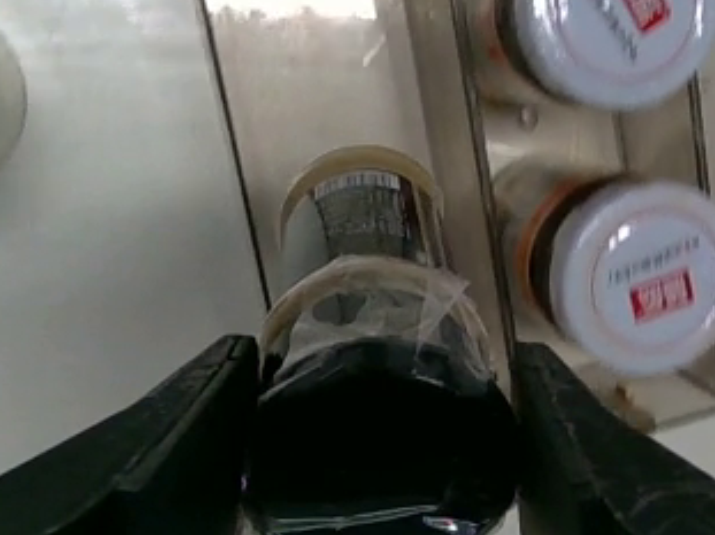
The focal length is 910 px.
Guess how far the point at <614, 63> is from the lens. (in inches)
10.1
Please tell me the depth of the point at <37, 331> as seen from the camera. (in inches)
13.5
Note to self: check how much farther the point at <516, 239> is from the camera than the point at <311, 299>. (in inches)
6.3
